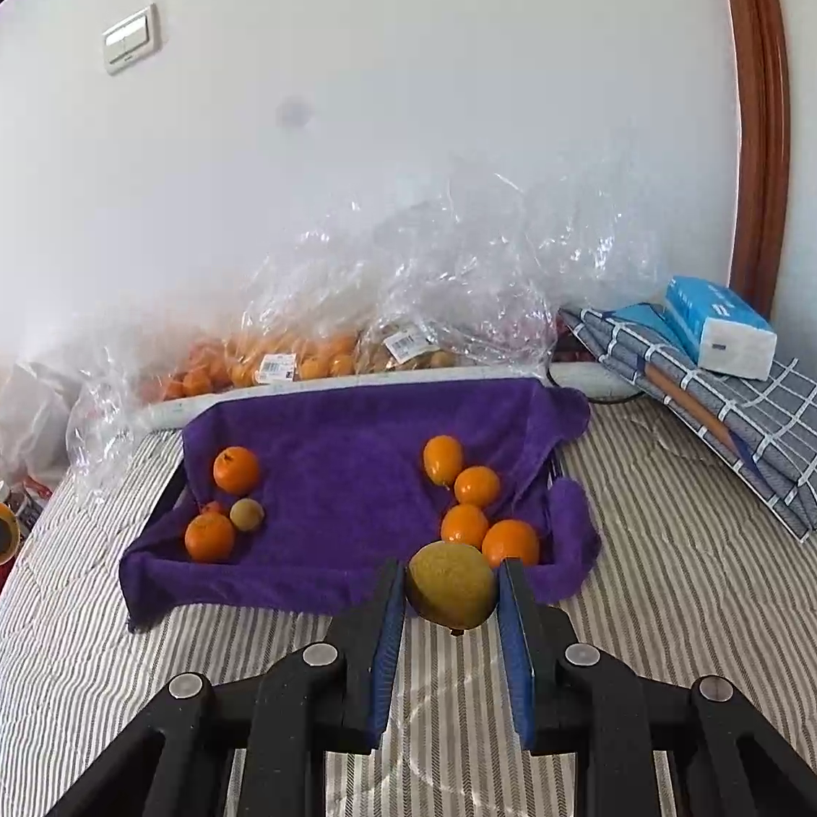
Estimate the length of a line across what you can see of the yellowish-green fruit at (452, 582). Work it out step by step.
Actual size ≈ 2.3 cm
Endpoints: (433, 622), (471, 546)
Size in the image = √((471 − 433)² + (622 − 546)²) = 85 px
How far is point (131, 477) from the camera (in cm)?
40.7
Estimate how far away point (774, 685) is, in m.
0.194
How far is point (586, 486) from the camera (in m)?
0.342
